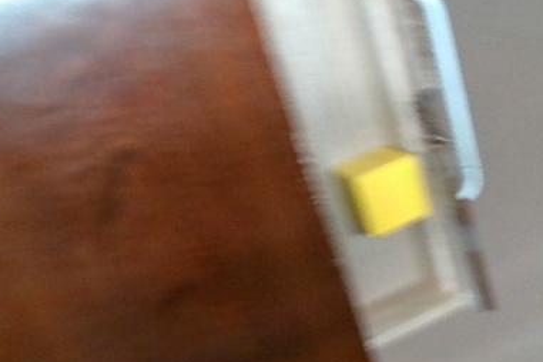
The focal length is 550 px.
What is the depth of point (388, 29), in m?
0.376
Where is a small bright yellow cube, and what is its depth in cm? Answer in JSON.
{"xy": [386, 191], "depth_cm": 41.2}
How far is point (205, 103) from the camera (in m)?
0.314
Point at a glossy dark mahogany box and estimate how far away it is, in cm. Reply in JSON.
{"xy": [89, 193], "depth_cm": 31.1}
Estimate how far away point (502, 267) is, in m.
0.664
